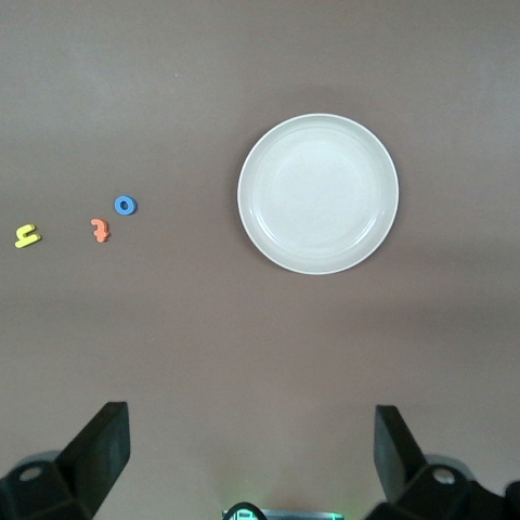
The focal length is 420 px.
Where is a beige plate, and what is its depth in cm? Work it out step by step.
Location: (316, 193)
Opposite edges: (237, 194), (399, 194)
Size in pixels = 399 - 237 = 162 px
Actual size ~ 20.1 cm
Depth = focal length * actual size / size in pixels = 420 * 20.1 / 162 = 52.1 cm
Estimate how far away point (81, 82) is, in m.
0.515
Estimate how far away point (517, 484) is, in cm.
10.1
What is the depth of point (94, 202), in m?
0.552
